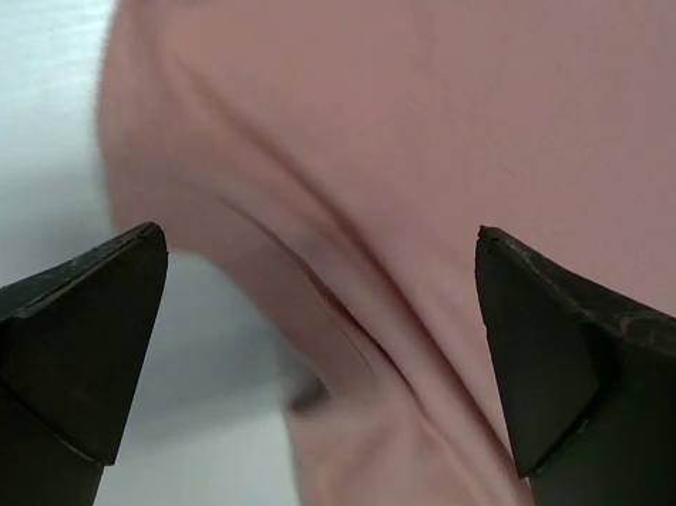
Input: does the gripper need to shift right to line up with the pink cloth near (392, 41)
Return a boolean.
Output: True
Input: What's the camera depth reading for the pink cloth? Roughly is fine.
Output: 24 centimeters
